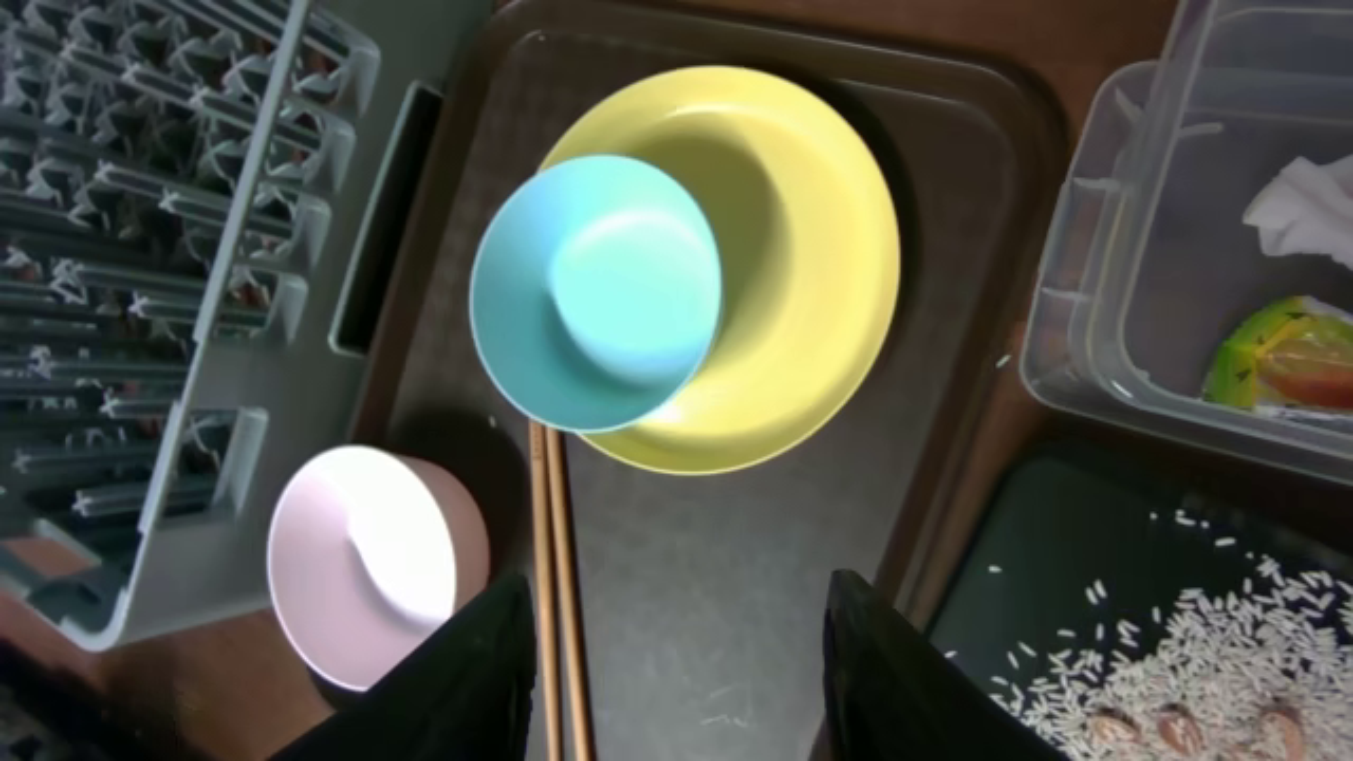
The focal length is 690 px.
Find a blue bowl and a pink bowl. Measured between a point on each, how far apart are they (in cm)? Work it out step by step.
Blue bowl: pixel (597, 294), depth ≈ 34.1 cm
Pink bowl: pixel (379, 561), depth ≈ 37.9 cm
Offset across the image ≈ 19.0 cm
Depth offset = 37.9 − 34.1 = 3.8 cm
Distance = √(offset across the image² + depth offset²) = √(19.0² + 3.8²) = 19.4 cm
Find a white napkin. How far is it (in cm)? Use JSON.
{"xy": [1301, 208], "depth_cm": 22.9}
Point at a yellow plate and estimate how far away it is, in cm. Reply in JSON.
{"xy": [804, 252], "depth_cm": 30.9}
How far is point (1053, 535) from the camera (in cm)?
27.5
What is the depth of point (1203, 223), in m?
0.259
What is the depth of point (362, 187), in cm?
34.7
